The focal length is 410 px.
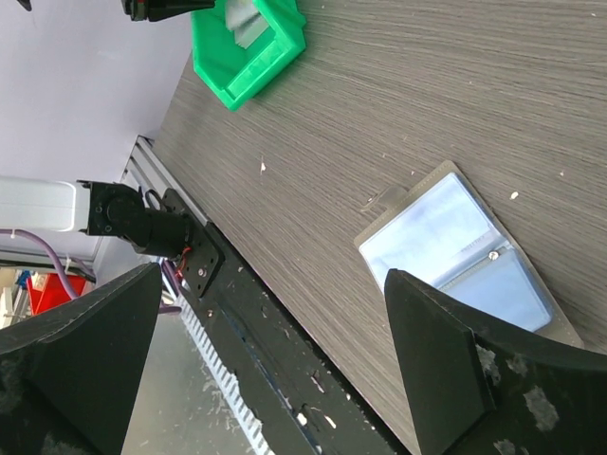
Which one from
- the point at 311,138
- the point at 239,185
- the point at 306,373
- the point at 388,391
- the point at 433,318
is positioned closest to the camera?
the point at 433,318

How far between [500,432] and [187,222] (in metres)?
0.51

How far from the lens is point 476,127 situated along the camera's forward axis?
307mm

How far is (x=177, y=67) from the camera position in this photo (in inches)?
29.14

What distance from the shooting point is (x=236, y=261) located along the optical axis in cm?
48.1

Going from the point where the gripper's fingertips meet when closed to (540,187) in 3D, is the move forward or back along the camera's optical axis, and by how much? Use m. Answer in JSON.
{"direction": "forward", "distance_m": 0.122}

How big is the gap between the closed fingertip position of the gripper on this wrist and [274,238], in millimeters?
294

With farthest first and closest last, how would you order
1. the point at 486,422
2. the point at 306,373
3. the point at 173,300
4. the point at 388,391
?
the point at 173,300 > the point at 306,373 > the point at 388,391 > the point at 486,422

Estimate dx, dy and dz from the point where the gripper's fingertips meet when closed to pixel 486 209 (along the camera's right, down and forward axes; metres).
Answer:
(0.137, -0.030, 0.138)

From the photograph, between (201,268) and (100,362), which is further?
(201,268)

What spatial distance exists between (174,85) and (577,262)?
0.71 metres

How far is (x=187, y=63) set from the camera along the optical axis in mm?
683

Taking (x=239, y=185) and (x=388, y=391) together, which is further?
(x=239, y=185)

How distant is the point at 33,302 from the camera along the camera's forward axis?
2.719 feet

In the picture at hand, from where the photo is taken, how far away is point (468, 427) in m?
0.09

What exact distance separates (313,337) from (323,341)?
0.01m

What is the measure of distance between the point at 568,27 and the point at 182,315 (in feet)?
1.63

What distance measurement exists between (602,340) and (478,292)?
6.6 cm

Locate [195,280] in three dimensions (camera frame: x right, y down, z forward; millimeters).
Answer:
(-140, 68, 522)

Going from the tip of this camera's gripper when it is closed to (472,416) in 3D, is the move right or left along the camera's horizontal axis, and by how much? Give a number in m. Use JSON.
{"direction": "right", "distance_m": 0.047}

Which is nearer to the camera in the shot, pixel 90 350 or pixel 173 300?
pixel 90 350

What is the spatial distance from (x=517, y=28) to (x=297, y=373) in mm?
332

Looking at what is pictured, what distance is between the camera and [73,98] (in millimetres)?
670

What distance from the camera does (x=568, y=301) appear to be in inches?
9.80

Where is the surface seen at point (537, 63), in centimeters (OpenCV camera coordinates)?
(15.7, -11.0, 28.5)

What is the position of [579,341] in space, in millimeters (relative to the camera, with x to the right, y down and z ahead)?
(154, 64, 237)

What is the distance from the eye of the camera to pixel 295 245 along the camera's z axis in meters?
0.42
